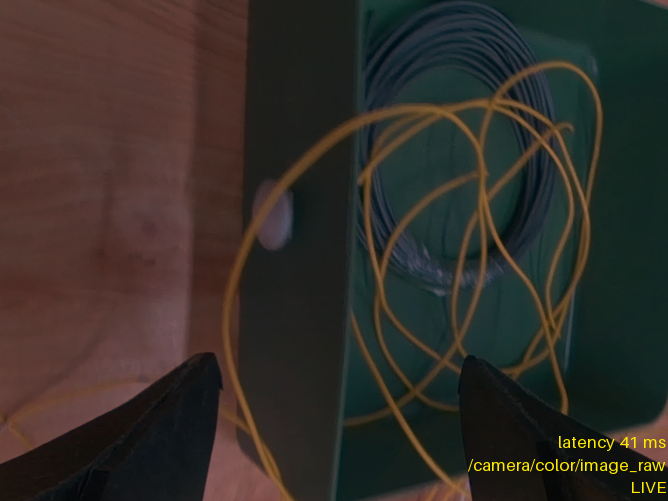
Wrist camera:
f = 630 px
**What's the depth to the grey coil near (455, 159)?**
About 0.282 meters.

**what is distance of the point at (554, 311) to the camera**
About 0.326 meters.

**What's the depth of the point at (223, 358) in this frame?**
About 0.232 meters.

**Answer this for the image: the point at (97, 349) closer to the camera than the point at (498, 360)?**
Yes.

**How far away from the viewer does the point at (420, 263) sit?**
About 0.262 meters.

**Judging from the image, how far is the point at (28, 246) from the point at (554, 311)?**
About 0.249 meters.

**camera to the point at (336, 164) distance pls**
About 0.179 meters.

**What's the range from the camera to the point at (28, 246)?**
About 0.194 meters.

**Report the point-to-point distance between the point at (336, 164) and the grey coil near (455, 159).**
About 0.117 meters.

